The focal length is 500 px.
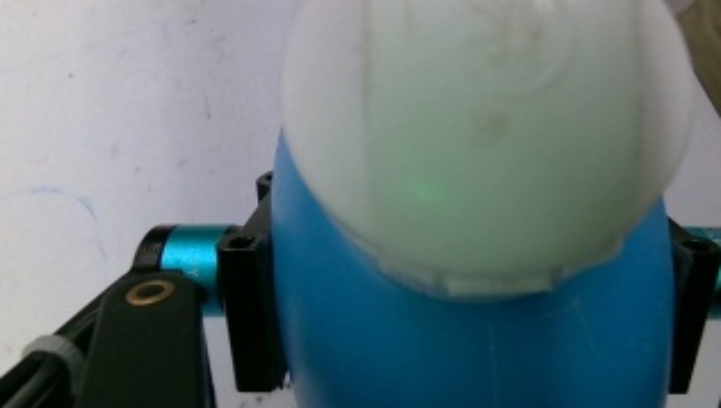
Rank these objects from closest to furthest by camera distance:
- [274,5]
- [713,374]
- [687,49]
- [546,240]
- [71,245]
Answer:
[546,240] → [713,374] → [71,245] → [274,5] → [687,49]

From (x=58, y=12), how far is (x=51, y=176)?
0.096 meters

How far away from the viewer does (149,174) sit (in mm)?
246

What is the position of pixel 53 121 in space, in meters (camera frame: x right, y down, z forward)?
(-0.154, -0.042, 0.260)

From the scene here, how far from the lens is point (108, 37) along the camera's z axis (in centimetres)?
27.0

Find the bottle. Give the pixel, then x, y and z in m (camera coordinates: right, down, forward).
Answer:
[466,361], at (0.014, 0.020, 0.064)

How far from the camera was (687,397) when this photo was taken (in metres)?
0.192

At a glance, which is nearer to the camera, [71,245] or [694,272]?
[694,272]

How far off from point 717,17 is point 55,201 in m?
0.456

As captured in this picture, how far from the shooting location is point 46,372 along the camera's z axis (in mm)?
68

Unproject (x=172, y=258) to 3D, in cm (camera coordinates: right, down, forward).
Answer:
(-3.2, 0.9, 8.8)

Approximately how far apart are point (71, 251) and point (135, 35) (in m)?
0.117

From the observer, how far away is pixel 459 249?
2.34 inches

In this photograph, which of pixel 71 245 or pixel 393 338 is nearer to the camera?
pixel 393 338

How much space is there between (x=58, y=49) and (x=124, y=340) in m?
0.264

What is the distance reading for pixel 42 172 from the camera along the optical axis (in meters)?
0.253

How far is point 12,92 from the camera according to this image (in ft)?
0.878

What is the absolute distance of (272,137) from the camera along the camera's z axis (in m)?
0.243

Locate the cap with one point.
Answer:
(489, 101)
